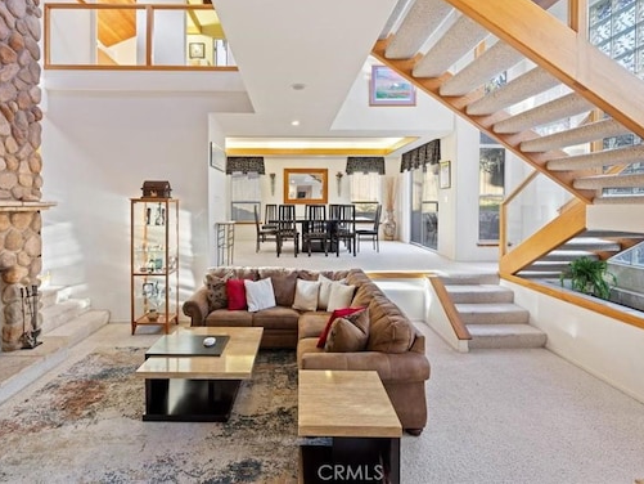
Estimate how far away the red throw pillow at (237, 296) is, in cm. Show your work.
Edge pixels: (234, 278), (237, 310)
True span ≈ 35.3 cm
Span in pixels = sqrt((237 - 234)^2 + (310 - 278)^2) = 32 px
Focal length ≈ 400 px
Distance from the camera = focal length * true span / span in pixels = 400 * 35.3 / 32 = 441.2 cm
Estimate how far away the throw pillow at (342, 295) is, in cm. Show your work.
Edge pixels: (337, 282), (332, 311)
True span ≈ 30.4 cm
Span in pixels = sqrt((337 - 332)^2 + (311 - 282)^2) = 29 px
Distance from the camera = focal length * true span / span in pixels = 400 * 30.4 / 29 = 419.3 cm
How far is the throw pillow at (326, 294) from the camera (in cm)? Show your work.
Edge pixels: (325, 276), (324, 310)
True span ≈ 37.4 cm
Span in pixels = sqrt((325 - 324)^2 + (310 - 276)^2) = 34 px
Distance from the camera = focal length * true span / span in pixels = 400 * 37.4 / 34 = 440.0 cm
